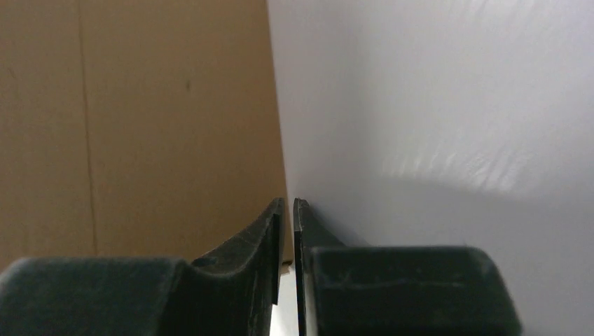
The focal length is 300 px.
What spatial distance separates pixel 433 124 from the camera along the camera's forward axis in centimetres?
8.3

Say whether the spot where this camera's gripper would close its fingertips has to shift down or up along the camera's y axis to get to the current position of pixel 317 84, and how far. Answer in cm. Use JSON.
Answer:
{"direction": "up", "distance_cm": 5.4}

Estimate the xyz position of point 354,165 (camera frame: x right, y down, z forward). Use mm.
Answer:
(19, 0, 113)

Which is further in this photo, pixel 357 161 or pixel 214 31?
pixel 214 31

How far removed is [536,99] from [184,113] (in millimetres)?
140

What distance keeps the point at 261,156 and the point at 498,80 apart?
0.115 m

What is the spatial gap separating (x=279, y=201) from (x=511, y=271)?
9.7 centimetres

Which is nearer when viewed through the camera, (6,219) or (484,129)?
(484,129)

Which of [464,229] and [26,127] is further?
[26,127]

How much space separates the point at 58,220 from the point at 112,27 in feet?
0.297

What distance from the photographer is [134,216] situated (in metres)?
0.136

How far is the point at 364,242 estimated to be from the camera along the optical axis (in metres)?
0.112

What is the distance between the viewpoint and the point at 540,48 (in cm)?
6.0

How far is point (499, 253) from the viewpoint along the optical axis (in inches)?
2.77

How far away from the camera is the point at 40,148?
0.414 feet

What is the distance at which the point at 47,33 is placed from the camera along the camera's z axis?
13.3 cm

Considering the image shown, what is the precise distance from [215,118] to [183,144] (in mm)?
21

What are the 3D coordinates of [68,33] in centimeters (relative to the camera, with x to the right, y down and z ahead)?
(-10.6, -6.0, 13.6)

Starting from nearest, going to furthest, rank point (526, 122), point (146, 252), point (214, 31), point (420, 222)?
1. point (526, 122)
2. point (420, 222)
3. point (146, 252)
4. point (214, 31)

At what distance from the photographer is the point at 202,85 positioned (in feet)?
0.511

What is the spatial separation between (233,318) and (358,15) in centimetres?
10.0

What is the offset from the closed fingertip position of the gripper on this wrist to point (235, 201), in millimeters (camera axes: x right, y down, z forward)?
(-28, -1, 5)

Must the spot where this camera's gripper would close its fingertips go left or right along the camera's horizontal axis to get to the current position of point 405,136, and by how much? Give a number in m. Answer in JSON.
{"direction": "right", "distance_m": 0.037}

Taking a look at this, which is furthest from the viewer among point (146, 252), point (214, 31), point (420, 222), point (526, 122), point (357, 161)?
point (214, 31)

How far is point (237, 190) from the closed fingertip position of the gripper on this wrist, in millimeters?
29

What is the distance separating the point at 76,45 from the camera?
5.38 inches

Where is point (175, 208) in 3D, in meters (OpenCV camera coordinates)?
(-0.060, 0.020, 0.143)
